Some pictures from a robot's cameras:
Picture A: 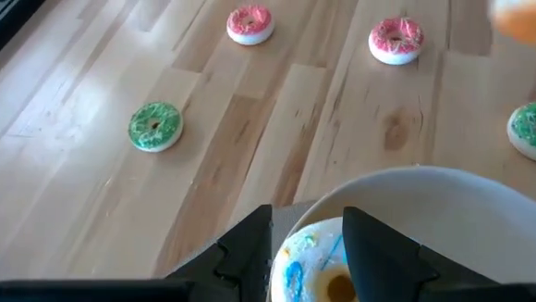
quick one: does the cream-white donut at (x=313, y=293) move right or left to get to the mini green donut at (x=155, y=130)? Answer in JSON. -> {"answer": "left"}
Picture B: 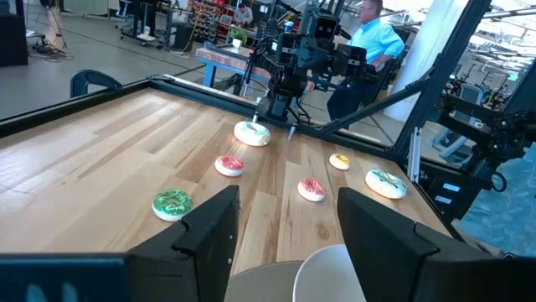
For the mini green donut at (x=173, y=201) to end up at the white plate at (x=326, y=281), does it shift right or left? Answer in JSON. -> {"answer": "right"}
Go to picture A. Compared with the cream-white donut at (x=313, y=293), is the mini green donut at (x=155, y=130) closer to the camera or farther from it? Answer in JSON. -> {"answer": "farther"}
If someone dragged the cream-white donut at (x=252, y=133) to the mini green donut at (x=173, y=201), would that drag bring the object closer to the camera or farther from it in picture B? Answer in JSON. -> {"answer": "closer"}
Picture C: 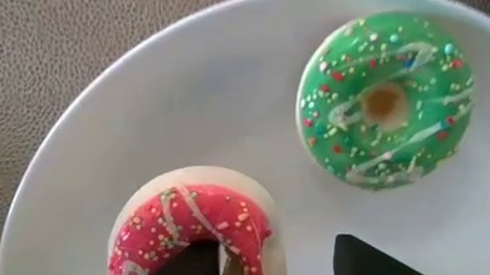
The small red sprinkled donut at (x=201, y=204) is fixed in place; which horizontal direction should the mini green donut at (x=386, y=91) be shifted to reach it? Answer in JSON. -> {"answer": "left"}
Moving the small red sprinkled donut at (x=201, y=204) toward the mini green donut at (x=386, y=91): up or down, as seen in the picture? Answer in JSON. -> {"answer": "up"}
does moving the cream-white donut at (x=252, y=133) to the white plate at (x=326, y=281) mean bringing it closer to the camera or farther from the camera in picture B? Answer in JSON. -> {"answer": "closer"}
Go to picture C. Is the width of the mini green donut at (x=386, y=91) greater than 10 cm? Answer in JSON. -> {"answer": false}
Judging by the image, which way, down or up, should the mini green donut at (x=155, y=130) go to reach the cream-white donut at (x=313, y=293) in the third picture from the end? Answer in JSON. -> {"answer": "down"}
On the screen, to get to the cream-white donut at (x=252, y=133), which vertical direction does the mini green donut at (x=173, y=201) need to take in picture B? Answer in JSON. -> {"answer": "up"}
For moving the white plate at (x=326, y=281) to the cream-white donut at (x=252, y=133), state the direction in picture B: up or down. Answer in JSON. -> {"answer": "up"}
